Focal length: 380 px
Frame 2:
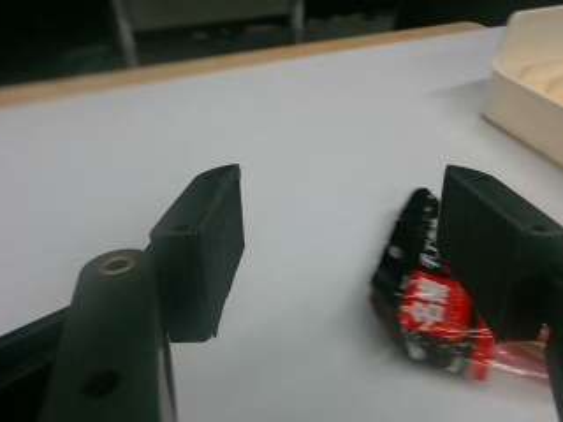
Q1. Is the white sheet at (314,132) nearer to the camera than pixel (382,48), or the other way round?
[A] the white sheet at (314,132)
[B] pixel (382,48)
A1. [A]

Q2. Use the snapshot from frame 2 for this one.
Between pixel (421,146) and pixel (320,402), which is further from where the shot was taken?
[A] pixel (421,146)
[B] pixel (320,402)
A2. [A]

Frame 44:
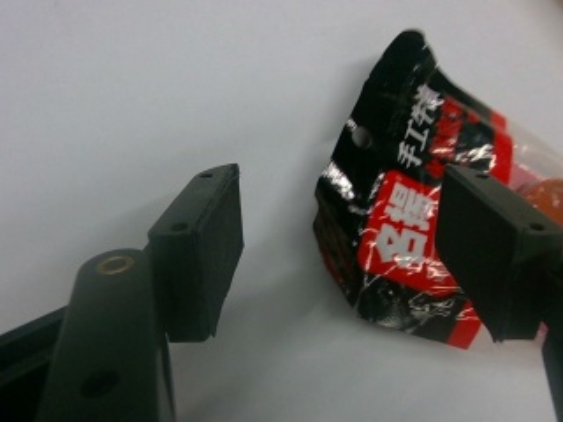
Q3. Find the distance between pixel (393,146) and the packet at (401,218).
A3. 0.03 meters.

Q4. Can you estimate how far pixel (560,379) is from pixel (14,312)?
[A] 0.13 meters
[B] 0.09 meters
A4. [A]

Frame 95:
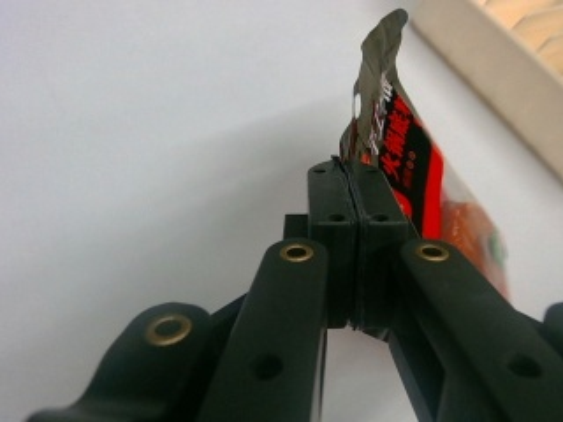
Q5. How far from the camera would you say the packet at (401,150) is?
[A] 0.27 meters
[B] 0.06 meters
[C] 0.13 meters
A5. [C]

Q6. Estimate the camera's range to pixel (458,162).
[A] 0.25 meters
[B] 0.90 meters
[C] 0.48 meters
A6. [A]

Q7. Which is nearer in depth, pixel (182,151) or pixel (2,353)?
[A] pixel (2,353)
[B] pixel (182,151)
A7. [A]

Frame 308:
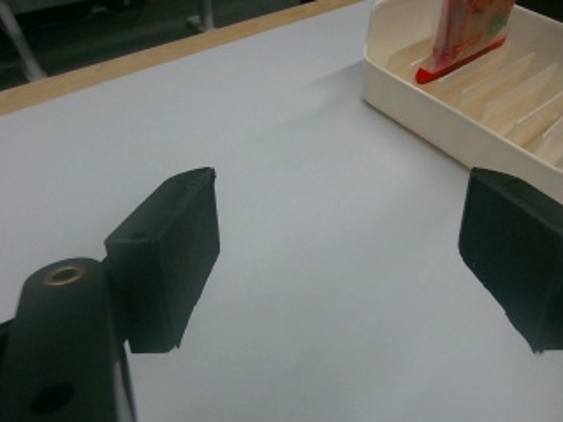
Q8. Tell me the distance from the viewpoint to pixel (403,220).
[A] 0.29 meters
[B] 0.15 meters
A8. [A]

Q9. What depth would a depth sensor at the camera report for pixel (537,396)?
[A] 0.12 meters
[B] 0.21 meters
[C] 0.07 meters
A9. [B]

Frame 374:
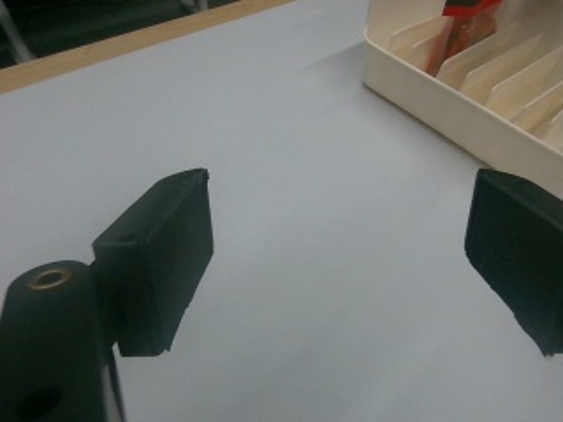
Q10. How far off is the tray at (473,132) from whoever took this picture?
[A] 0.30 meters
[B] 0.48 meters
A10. [A]

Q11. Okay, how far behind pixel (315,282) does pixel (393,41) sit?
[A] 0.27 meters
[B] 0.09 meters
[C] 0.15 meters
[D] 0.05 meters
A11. [B]

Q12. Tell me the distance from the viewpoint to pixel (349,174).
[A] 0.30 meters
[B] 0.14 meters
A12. [A]

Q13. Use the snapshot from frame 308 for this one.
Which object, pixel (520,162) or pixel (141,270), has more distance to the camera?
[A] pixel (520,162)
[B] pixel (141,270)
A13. [A]

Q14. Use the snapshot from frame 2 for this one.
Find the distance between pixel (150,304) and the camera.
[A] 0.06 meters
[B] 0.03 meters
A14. [A]

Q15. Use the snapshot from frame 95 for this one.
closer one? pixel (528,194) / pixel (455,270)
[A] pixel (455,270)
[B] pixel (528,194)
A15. [A]

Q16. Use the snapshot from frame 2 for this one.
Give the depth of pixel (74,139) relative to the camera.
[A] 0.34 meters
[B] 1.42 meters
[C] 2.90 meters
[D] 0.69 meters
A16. [A]

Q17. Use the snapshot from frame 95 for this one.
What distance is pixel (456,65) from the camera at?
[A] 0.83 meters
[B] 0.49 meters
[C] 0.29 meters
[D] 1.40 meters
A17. [C]

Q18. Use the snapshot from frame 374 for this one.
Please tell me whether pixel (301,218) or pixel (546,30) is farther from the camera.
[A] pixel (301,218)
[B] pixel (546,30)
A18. [B]

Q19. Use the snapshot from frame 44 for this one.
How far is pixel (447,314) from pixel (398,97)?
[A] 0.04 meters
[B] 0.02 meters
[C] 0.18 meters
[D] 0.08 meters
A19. [D]

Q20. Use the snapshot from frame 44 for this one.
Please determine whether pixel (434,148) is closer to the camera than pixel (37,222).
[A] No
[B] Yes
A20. [A]

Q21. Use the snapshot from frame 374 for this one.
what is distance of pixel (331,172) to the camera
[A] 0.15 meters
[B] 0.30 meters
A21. [B]

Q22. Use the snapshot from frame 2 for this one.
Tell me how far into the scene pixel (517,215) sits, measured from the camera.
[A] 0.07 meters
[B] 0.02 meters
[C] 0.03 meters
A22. [A]

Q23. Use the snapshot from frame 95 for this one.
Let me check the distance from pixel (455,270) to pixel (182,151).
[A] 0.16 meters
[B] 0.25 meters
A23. [A]

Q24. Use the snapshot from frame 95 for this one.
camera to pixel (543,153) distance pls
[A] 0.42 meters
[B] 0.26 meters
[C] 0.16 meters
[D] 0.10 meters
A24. [B]

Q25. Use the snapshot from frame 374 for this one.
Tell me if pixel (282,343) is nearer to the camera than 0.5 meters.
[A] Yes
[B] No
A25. [A]

